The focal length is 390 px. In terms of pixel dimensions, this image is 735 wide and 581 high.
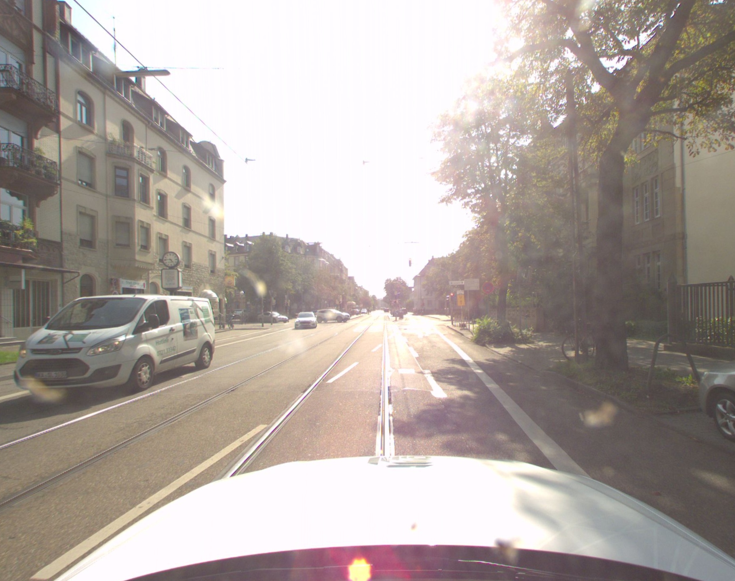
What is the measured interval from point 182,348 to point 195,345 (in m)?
0.88

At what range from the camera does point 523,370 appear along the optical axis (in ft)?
31.9

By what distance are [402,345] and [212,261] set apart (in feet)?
98.6

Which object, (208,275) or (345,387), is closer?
(345,387)

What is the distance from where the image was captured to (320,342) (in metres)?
18.9

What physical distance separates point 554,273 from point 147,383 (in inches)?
686

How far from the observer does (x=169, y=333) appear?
904 centimetres

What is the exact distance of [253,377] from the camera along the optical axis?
915 cm

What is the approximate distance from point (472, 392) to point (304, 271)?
75835 mm

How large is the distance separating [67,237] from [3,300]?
500 centimetres

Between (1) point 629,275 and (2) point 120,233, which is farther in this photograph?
(2) point 120,233

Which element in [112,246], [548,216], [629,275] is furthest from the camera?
[112,246]

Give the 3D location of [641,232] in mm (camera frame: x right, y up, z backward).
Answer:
(15859, 3297, -21632)

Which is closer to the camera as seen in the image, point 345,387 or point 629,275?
point 345,387

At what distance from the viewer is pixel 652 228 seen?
2063cm

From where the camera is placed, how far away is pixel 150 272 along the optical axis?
2996 centimetres

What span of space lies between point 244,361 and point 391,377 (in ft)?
18.5

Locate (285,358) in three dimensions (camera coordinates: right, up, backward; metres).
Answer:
(-2.61, -2.19, -12.76)

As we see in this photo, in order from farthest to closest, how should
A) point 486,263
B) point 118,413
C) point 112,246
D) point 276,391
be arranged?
point 486,263, point 112,246, point 276,391, point 118,413

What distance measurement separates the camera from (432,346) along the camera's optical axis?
629 inches

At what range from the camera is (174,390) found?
26.1ft

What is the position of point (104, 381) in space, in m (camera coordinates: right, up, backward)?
(-4.84, -1.68, -7.56)

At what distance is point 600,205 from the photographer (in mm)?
8391
